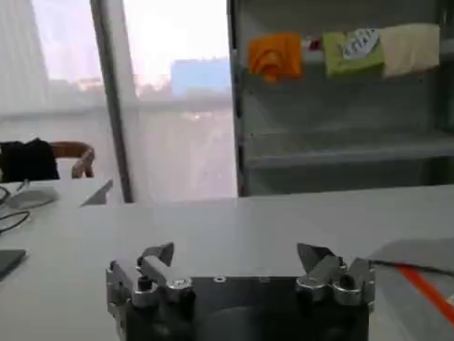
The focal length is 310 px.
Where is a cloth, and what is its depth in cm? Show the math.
Pixel: (275, 50)
Edge pixels: (248, 58), (300, 56)
Size in pixels = √((300 - 248)² + (58 - 56)²) = 52 px
True size ≈ 17.5 cm
Depth = focal length · true size / size in pixels = 310 · 17.5 / 52 = 104.3 cm
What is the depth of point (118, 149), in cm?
178.5
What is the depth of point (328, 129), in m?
1.465
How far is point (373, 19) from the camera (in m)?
1.361
